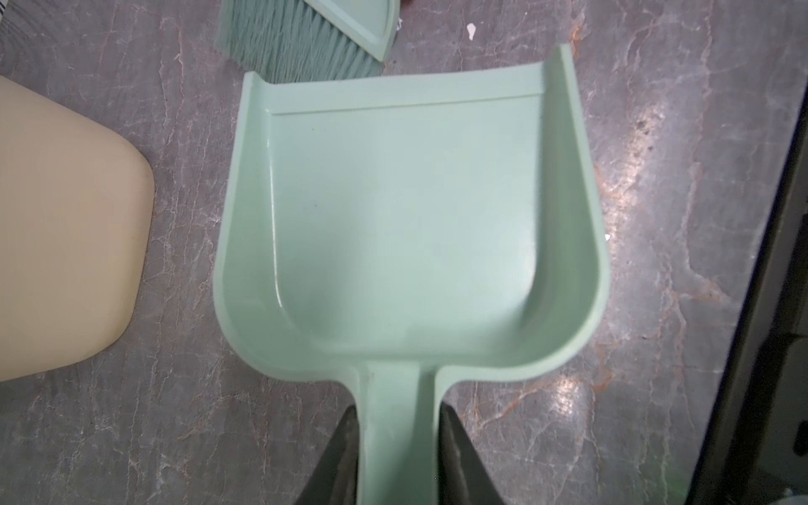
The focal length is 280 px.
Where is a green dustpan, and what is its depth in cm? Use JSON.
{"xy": [413, 258], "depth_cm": 12.7}
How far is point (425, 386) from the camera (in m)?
0.089
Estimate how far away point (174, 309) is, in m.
0.230
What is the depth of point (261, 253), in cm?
12.6
